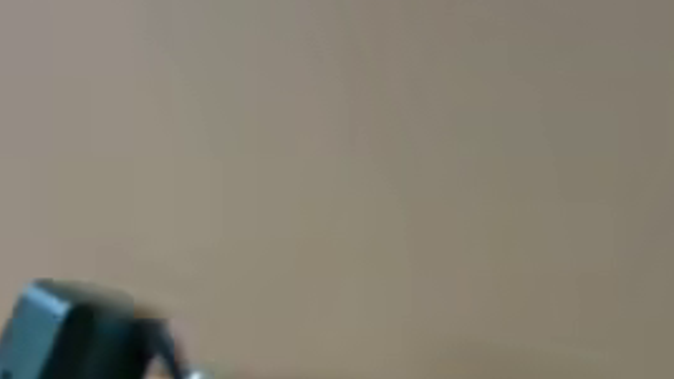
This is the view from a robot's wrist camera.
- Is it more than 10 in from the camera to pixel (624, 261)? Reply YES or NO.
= YES
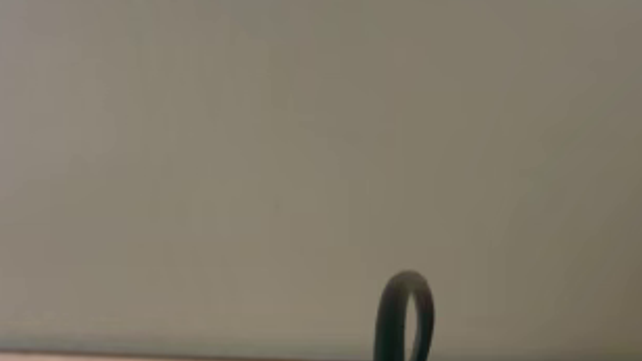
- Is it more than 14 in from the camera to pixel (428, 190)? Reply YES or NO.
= YES
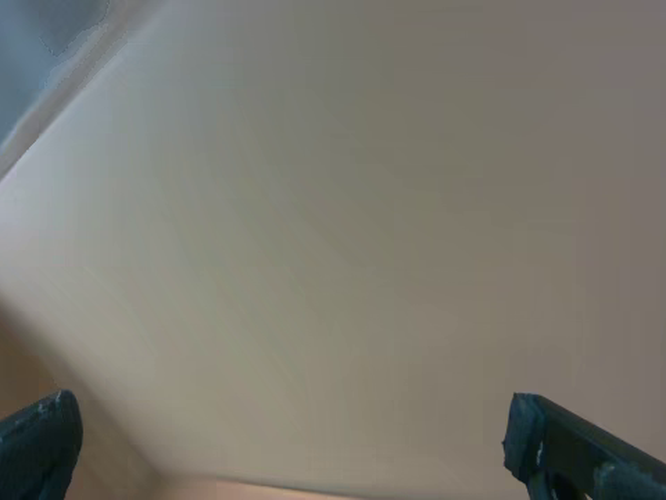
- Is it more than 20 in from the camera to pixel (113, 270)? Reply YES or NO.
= YES
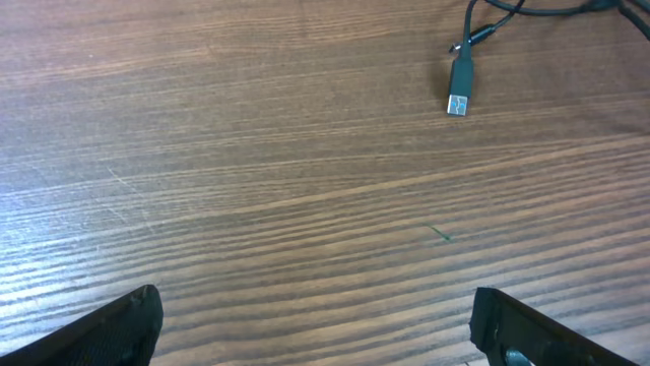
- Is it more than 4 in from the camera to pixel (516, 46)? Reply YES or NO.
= YES
